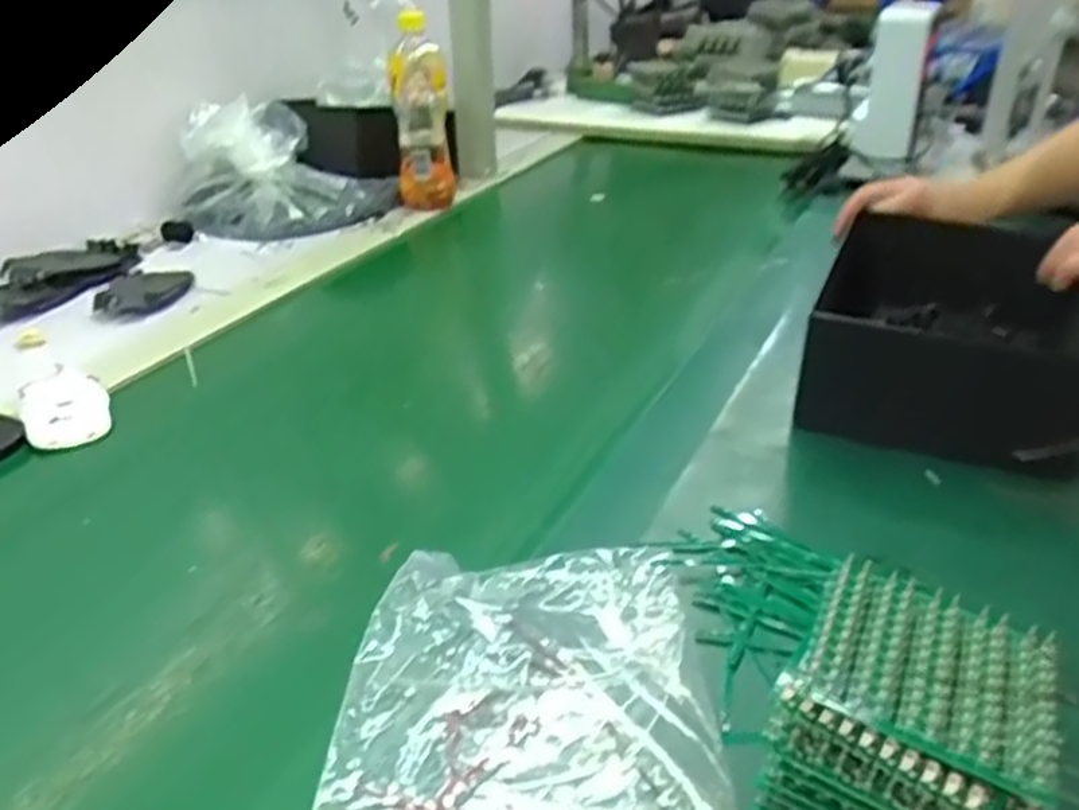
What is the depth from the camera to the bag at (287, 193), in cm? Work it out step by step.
Edge pixels: (185, 165), (396, 178)
Actual span across the view ~ 24.8 cm
Span in the image = sqrt((396 - 185)**2 + (178 - 165)**2) = 211 px
Focal length ~ 920 px
Depth = focal length * actual span / span in the image = 920 * 24.8 / 211 = 108.1 cm
